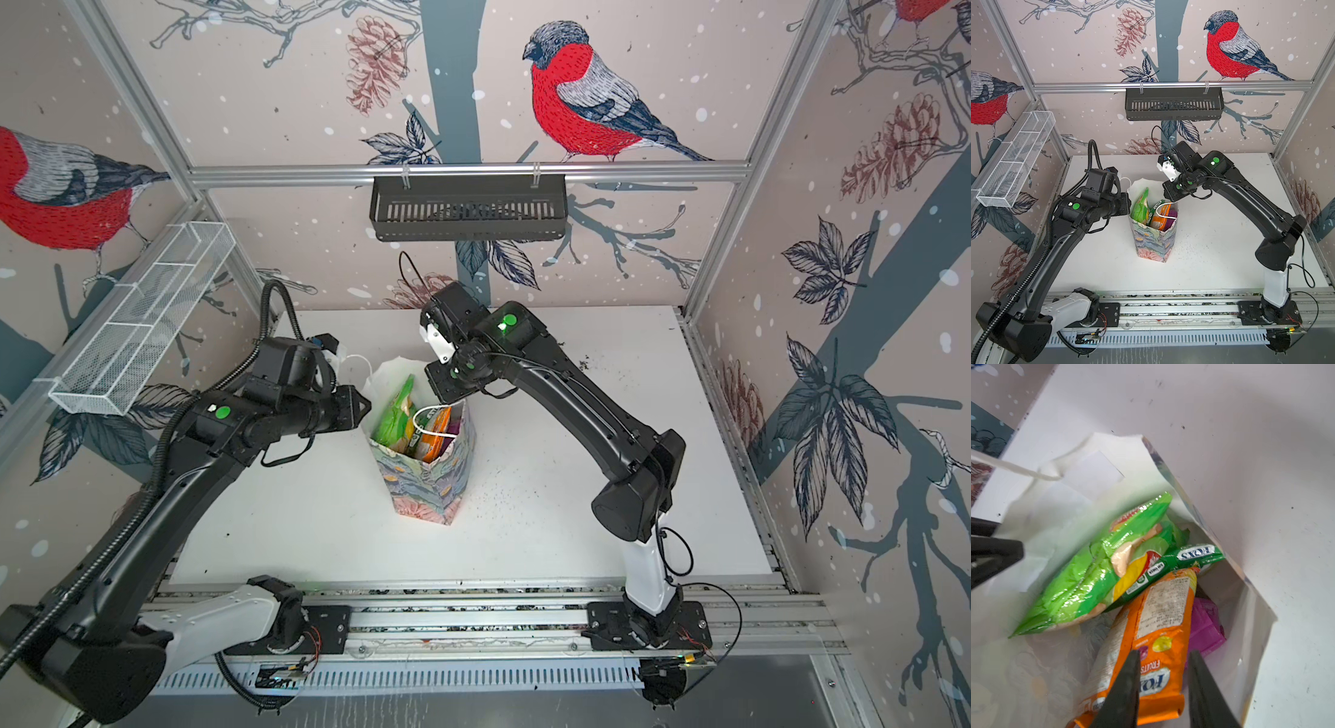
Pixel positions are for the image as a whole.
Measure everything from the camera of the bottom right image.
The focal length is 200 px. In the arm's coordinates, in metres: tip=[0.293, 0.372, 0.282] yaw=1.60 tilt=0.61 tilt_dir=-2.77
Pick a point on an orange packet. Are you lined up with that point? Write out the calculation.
Orange packet: pixel (1157, 616)
Going straight down, the gripper lands at: (1184, 623)
Gap right in the picture ≈ -0.026 m
Gap up in the picture ≈ 0.001 m
Picture right, in the arm's axes = (cos(yaw), sin(yaw)) = (cos(1.60), sin(1.60)) = (-0.029, 1.000)
Picture up, in the arm's axes = (-sin(yaw), cos(yaw)) = (-1.000, -0.029)
Move = gap right · picture right + gap up · picture up = -0.026 · (-0.029, 1.000) + 0.001 · (-1.000, -0.029) = (0.000, -0.026) m
Goal = tip + move = (0.293, 0.372) + (0.000, -0.026) = (0.293, 0.346) m
Length of the move = √(0.000² + (-0.026)²) = 0.026 m
Lined up (within 0.02 m)? 0.026 ≥ 0.02, so no
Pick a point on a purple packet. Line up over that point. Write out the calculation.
Purple packet: pixel (1208, 629)
Going straight down, the gripper lands at: (1184, 623)
Gap right in the picture ≈ 0.017 m
Gap up in the picture ≈ -0.016 m
Picture right, in the arm's axes = (cos(yaw), sin(yaw)) = (cos(1.60), sin(1.60)) = (-0.029, 1.000)
Picture up, in the arm's axes = (-sin(yaw), cos(yaw)) = (-1.000, -0.029)
Move = gap right · picture right + gap up · picture up = 0.017 · (-0.029, 1.000) + (-0.016) · (-1.000, -0.029) = (0.016, 0.017) m
Goal = tip + move = (0.293, 0.372) + (0.016, 0.017) = (0.309, 0.389) m
Length of the move = √(0.016² + 0.017²) = 0.023 m
Lined up to begin with (within 0.02 m)? 0.023 ≥ 0.02, so no
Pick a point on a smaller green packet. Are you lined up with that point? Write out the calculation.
Smaller green packet: pixel (1188, 556)
Going straight down, the gripper lands at: (1184, 623)
Gap right in the picture ≈ -0.004 m
Gap up in the picture ≈ 0.051 m
Picture right, in the arm's axes = (cos(yaw), sin(yaw)) = (cos(1.60), sin(1.60)) = (-0.029, 1.000)
Picture up, in the arm's axes = (-sin(yaw), cos(yaw)) = (-1.000, -0.029)
Move = gap right · picture right + gap up · picture up = -0.004 · (-0.029, 1.000) + 0.051 · (-1.000, -0.029) = (-0.051, -0.005) m
Goal = tip + move = (0.293, 0.372) + (-0.051, -0.005) = (0.242, 0.367) m
Length of the move = √((-0.051)² + (-0.005)²) = 0.051 m
Lined up (within 0.02 m)? 0.051 ≥ 0.02, so no
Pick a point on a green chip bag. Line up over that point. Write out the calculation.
Green chip bag: pixel (1091, 581)
Going straight down, the gripper lands at: (1184, 623)
Gap right in the picture ≈ -0.080 m
Gap up in the picture ≈ 0.028 m
Picture right, in the arm's axes = (cos(yaw), sin(yaw)) = (cos(1.60), sin(1.60)) = (-0.029, 1.000)
Picture up, in the arm's axes = (-sin(yaw), cos(yaw)) = (-1.000, -0.029)
Move = gap right · picture right + gap up · picture up = -0.080 · (-0.029, 1.000) + 0.028 · (-1.000, -0.029) = (-0.026, -0.081) m
Goal = tip + move = (0.293, 0.372) + (-0.026, -0.081) = (0.267, 0.291) m
Length of the move = √((-0.026)² + (-0.081)²) = 0.085 m
Lined up to begin with (within 0.02 m)? 0.085 ≥ 0.02, so no
